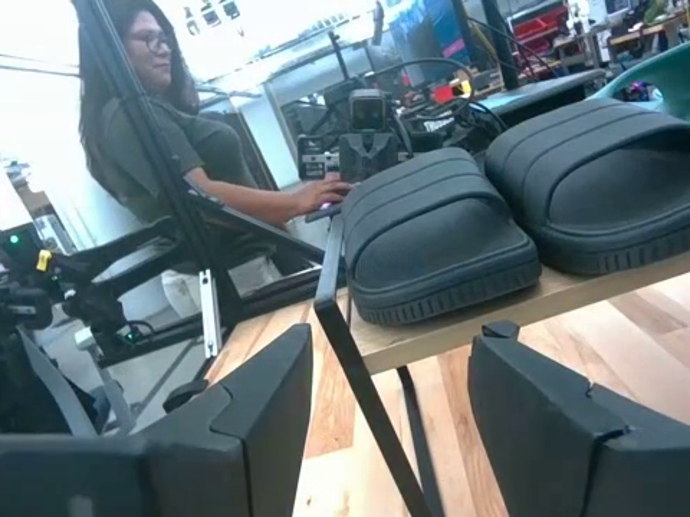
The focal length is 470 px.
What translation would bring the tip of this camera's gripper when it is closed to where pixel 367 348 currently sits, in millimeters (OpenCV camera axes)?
(0, 23, 115)

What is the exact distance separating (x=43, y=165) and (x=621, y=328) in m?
4.14

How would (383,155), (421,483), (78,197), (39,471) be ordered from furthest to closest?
(78,197) → (383,155) → (421,483) → (39,471)

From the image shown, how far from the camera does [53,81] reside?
361.2cm

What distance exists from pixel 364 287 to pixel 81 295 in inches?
29.87

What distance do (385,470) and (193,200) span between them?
0.55m

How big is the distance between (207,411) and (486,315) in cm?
16.8

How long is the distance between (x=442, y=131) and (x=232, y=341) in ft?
1.46

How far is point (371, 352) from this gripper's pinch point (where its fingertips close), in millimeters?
114

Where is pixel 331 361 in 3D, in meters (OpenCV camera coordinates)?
(-0.016, 0.122, 0.555)

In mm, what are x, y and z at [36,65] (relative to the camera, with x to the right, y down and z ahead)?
(-2315, -1450, 3496)

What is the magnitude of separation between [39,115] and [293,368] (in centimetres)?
431.3

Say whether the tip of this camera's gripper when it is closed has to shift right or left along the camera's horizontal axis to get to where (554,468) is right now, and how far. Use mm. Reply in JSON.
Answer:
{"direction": "right", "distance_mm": 20}

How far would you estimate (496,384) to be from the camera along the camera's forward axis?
87 mm

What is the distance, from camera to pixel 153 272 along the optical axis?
2.864 feet

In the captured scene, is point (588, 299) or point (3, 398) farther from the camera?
point (3, 398)

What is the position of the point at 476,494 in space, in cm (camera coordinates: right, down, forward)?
(8.6, 15.5, 30.3)

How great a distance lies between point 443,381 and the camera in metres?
0.43

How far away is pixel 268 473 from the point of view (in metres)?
0.07

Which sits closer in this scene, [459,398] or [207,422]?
[207,422]

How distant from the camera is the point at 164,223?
2.647ft

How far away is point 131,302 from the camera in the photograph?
885mm

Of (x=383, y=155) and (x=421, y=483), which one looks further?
(x=383, y=155)

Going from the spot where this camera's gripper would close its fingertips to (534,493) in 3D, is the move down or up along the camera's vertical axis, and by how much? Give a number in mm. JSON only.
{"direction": "down", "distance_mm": 18}

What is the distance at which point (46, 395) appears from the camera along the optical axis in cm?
138.9

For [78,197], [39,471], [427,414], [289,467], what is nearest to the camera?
[39,471]

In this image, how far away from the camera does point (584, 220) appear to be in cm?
21.4
